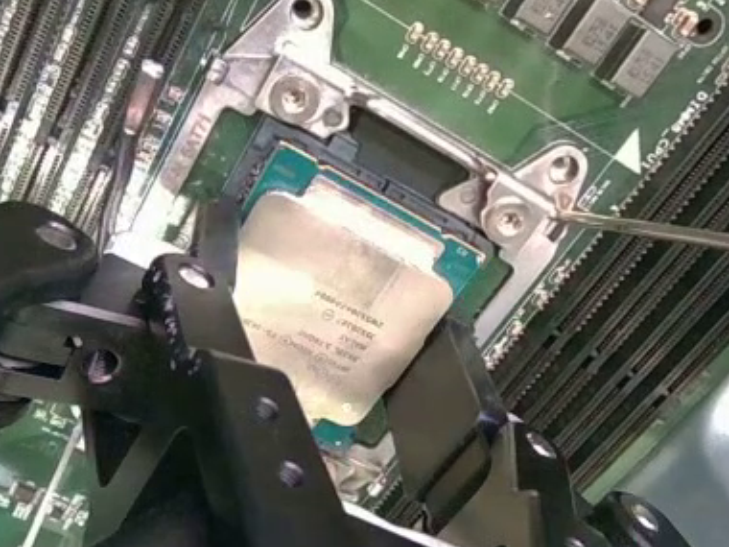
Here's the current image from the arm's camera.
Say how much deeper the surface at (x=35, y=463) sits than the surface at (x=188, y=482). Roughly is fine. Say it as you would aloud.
Eight centimetres
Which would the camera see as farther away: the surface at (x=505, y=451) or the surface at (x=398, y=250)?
The surface at (x=398, y=250)
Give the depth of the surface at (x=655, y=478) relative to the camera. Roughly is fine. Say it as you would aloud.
Eighteen centimetres
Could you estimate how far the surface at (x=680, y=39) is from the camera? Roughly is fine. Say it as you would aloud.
Fourteen centimetres
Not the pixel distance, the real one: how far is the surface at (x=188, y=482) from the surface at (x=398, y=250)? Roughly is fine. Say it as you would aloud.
Seven centimetres
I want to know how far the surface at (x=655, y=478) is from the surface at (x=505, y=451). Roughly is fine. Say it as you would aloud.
Eight centimetres
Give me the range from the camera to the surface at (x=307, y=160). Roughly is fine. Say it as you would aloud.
Fourteen centimetres
